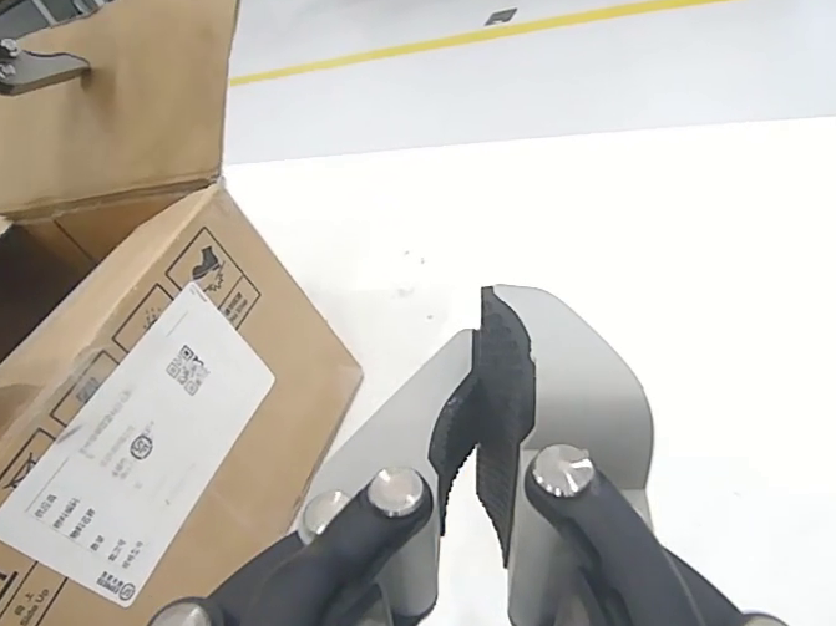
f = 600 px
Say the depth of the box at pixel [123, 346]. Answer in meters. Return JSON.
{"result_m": 0.244}

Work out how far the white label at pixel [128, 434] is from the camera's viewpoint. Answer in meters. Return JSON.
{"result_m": 0.244}

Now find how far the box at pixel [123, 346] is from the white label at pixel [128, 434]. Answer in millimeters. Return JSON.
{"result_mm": 37}

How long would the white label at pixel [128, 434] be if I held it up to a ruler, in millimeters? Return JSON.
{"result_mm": 124}

